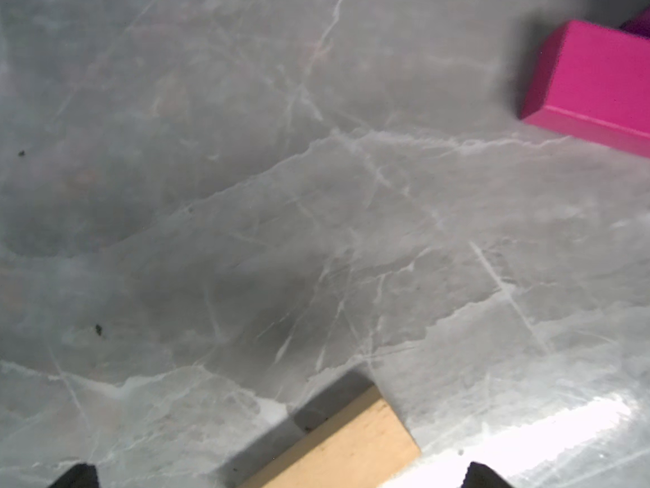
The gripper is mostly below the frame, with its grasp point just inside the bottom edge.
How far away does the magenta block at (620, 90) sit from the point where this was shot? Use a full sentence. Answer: From where the picture was taken, the magenta block at (620, 90) is about 0.127m away.
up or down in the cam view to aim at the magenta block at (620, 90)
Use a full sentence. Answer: In the camera picture, the jaws need to travel toward the magenta block at (620, 90) by going up.
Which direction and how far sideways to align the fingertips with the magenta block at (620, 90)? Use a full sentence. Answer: The horizontal offset in the image from the tool tip to the magenta block at (620, 90) is 0.111m right.
